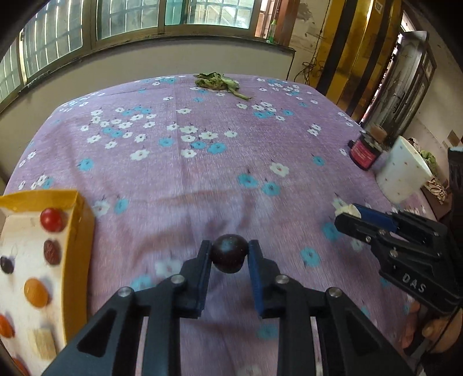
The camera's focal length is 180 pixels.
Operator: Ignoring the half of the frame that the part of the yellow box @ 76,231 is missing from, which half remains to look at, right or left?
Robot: left
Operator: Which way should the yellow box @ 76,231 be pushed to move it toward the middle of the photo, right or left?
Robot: right
